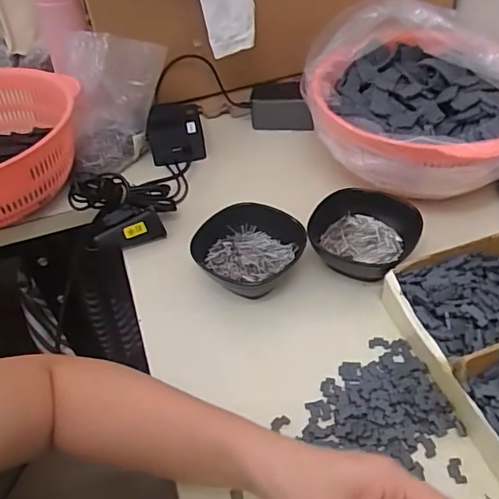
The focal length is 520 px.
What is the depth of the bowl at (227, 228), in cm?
54.7
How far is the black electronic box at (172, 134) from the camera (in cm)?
72.2
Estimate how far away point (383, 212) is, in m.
0.53
